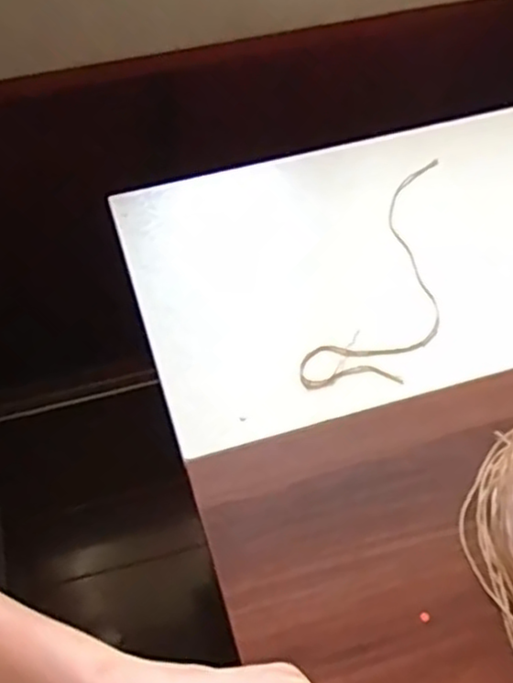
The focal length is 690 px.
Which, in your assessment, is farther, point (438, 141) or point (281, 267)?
point (438, 141)

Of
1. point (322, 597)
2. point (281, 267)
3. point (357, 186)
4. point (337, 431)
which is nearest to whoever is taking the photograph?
point (322, 597)

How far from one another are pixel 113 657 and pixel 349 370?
0.33 m

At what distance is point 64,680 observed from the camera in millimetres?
274

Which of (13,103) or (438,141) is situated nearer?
(438,141)

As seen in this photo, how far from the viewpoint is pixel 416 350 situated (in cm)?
57.6

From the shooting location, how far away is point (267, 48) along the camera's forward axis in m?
0.89

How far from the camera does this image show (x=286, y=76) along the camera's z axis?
3.027 feet

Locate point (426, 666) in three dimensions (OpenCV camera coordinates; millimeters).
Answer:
(106, 204, 441)

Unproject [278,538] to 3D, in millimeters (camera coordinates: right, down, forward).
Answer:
(15, 138, 483)

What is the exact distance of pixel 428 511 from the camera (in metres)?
0.50

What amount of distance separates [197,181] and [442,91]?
19.52 inches

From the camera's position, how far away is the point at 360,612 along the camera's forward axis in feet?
1.50

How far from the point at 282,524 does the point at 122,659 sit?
0.22 m

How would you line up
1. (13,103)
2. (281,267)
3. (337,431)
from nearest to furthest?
(337,431), (281,267), (13,103)

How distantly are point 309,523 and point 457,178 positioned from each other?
395 millimetres

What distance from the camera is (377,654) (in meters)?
0.45

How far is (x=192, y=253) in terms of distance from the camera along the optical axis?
0.62 metres

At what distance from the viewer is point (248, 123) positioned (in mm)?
964

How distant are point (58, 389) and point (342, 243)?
3.018 feet

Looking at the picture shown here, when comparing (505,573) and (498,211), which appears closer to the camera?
(505,573)

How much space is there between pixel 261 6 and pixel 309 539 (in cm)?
69.8

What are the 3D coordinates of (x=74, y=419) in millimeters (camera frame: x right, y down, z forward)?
(-374, 161, 1397)
